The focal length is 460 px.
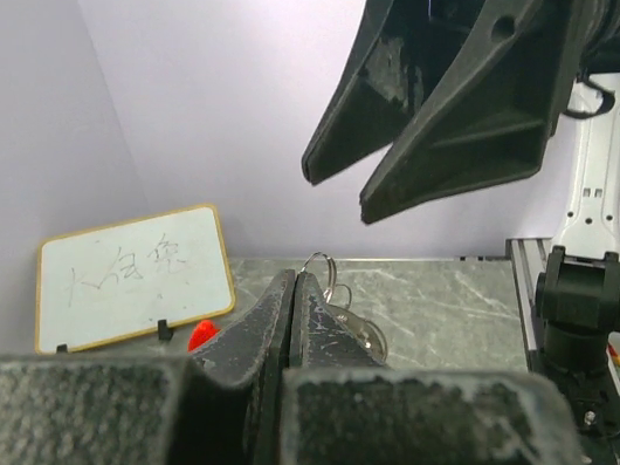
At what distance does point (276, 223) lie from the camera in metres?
0.900

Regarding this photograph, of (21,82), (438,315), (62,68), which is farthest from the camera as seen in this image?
(62,68)

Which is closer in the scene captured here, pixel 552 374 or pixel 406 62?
pixel 406 62

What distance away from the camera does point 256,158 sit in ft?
2.779

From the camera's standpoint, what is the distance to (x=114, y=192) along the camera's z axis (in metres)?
0.891

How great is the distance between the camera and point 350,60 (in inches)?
7.81

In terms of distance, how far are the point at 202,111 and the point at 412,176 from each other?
0.732 meters

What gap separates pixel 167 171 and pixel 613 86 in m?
0.752

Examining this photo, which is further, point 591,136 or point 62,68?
point 62,68

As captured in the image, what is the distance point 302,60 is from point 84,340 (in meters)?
0.547

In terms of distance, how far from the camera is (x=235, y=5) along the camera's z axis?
2.388 ft

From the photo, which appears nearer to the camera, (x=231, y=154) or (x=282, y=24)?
(x=282, y=24)

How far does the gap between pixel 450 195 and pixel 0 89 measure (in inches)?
29.45

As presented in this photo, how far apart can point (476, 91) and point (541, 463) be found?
0.155 metres

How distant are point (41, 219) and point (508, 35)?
791 mm

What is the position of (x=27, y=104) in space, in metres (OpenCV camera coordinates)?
(-0.448, -0.202, 0.724)

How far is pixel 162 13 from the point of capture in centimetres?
76.8

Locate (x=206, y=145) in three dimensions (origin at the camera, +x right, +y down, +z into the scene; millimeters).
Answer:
(-195, -163, 864)

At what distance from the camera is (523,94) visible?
17.4cm

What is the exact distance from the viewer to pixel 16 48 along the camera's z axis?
0.705 metres

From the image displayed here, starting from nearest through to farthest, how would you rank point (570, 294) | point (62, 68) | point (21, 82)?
point (570, 294), point (21, 82), point (62, 68)

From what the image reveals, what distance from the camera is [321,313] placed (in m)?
0.106

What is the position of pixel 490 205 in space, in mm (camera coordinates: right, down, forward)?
(304, -45, 764)
